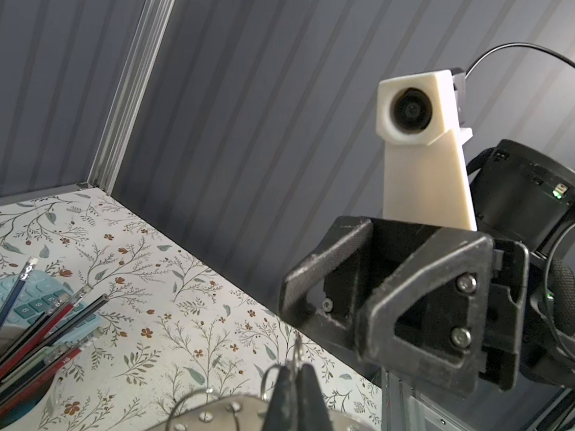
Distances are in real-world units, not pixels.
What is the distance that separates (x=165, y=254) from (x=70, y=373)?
10.68 inches

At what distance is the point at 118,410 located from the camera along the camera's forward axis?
15.40 inches

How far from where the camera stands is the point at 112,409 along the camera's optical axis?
388 millimetres

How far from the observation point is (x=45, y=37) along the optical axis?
50.5 centimetres

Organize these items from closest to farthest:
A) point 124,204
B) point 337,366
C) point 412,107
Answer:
1. point 412,107
2. point 337,366
3. point 124,204

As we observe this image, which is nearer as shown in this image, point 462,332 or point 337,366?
point 462,332

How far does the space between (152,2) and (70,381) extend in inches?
24.12

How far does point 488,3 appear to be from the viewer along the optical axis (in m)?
0.501

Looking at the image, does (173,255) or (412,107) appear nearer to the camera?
(412,107)

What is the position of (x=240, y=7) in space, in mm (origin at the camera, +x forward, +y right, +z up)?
(608, -88, 370)

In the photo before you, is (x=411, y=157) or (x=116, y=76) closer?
(x=411, y=157)

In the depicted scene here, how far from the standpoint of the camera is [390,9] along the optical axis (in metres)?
0.539

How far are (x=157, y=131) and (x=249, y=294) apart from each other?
38.9 cm

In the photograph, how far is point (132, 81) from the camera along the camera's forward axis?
68.4 centimetres

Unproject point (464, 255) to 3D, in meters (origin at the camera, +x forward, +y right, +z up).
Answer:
(0.140, 0.076, -0.016)

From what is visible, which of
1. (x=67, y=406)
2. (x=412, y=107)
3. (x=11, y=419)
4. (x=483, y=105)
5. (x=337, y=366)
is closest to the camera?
(x=412, y=107)

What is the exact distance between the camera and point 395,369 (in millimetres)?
120

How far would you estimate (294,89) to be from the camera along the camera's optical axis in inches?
24.17

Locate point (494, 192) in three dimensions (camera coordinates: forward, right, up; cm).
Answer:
(21.7, 13.8, 1.5)

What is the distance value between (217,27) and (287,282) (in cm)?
63.3

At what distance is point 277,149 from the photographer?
25.56 inches

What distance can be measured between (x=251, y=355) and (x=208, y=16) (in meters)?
0.589

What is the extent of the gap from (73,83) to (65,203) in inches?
8.13
